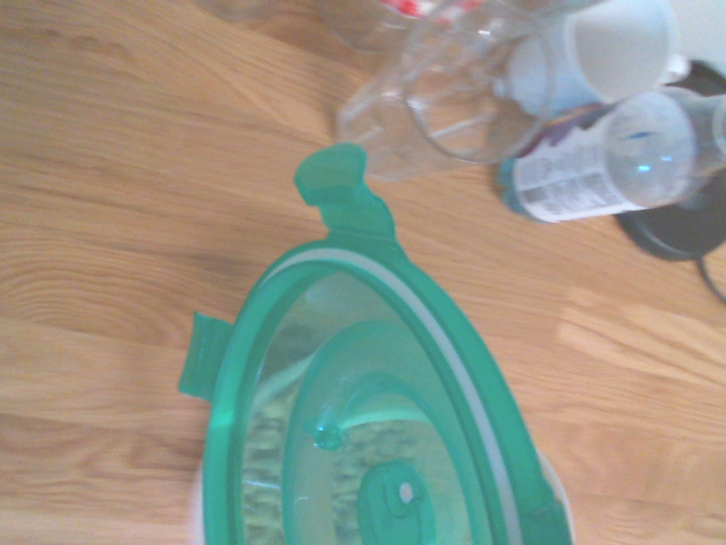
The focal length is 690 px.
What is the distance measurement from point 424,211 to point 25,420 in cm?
27.9

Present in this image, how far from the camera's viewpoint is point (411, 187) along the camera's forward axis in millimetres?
476

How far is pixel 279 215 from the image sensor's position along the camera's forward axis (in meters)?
0.446

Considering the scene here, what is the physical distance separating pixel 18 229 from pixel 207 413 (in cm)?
15.3

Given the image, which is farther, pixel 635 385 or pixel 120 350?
pixel 635 385

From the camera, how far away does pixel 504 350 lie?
1.658ft

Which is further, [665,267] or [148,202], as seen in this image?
[665,267]

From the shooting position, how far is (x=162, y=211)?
421mm

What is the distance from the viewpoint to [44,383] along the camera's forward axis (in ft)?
1.303

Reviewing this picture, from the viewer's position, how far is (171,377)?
422 millimetres

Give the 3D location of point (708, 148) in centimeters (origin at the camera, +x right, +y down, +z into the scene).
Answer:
(16.7, -5.7, 33.8)

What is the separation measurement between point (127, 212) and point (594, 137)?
0.276m

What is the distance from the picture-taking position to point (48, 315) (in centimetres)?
39.8

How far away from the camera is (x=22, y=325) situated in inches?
15.49

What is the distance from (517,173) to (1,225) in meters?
0.321

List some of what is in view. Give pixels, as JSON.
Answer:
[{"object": "lid", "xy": [374, 421]}, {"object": "bowl", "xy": [263, 449]}]

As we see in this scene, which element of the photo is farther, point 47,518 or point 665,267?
point 665,267

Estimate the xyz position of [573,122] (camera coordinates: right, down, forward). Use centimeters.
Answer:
(12.7, -8.8, 42.1)
